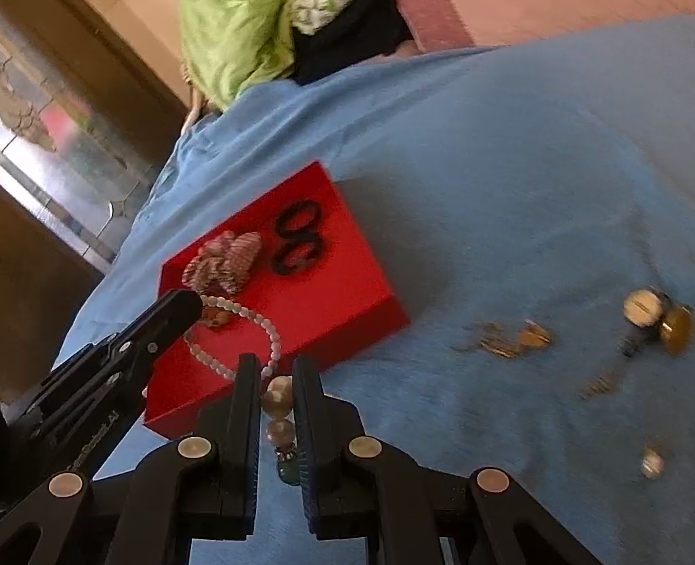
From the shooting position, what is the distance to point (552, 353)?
0.232 metres

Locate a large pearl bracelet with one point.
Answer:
(279,415)

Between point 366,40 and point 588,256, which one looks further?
point 366,40

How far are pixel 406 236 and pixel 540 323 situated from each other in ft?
0.500

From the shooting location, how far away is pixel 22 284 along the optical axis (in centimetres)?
81.8

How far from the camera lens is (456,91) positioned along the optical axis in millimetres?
471

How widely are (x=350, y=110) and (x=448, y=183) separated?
0.257 m

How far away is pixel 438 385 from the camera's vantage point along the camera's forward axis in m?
0.261

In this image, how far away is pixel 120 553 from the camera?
0.146ft

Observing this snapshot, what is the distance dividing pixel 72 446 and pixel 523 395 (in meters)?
0.232

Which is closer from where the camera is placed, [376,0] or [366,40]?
[376,0]

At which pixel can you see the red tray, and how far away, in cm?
(331, 292), 36.3 cm

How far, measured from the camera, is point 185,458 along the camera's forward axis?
0.226ft

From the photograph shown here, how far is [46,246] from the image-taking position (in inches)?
34.28

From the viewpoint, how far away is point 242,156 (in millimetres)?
621

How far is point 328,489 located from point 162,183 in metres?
0.848

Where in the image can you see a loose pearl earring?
(651, 463)

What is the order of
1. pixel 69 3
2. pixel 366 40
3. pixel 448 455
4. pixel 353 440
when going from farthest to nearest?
pixel 69 3, pixel 366 40, pixel 448 455, pixel 353 440

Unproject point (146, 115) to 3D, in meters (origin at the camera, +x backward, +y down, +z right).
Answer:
(-1.096, -0.517, -0.605)

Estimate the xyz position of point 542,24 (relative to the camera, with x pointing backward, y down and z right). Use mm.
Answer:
(-450, -342, 291)
